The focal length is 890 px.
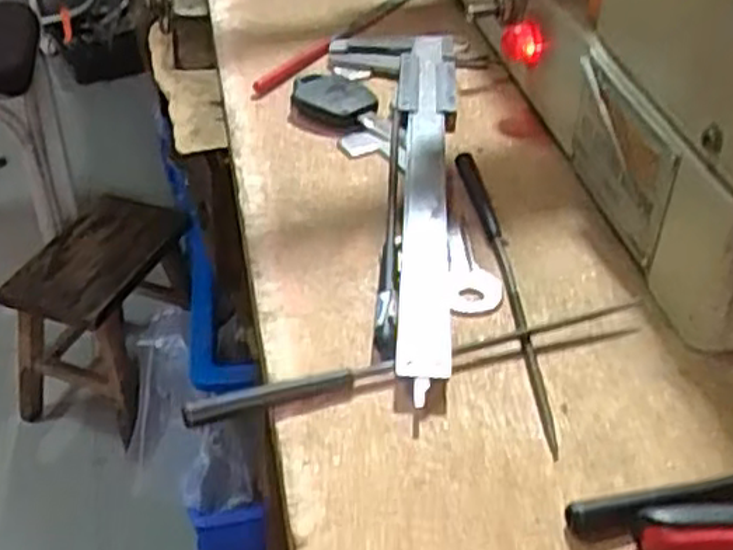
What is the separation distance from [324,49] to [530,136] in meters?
0.113

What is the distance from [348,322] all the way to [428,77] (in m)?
0.157

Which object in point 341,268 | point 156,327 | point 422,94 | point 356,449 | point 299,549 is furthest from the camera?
point 156,327

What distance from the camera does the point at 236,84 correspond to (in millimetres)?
390

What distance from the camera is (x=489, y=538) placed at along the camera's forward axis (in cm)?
21.2

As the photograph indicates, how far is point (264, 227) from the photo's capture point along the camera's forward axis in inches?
12.15

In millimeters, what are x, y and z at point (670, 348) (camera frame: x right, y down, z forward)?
(89, 22, 265)

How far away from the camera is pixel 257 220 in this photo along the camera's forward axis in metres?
0.312

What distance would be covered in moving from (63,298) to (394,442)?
1.023 m

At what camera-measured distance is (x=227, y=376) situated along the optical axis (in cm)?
85.6

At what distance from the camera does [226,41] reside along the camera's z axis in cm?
42.1

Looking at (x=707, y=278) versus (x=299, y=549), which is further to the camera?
(x=707, y=278)

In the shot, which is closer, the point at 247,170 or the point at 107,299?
the point at 247,170

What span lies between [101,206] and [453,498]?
1251 millimetres

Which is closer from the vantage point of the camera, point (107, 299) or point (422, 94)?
point (422, 94)

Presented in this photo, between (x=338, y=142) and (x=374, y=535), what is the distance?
6.98 inches

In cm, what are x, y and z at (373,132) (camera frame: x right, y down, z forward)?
(0.3, -5.6, 35.1)

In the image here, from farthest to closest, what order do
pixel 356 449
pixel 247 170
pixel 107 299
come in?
pixel 107 299, pixel 247 170, pixel 356 449

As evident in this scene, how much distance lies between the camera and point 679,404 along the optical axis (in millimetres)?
249

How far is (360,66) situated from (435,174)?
98 millimetres

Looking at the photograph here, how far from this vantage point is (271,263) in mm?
293

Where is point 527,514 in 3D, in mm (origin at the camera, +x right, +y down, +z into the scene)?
(39, 58, 218)

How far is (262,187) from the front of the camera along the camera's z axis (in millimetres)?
327
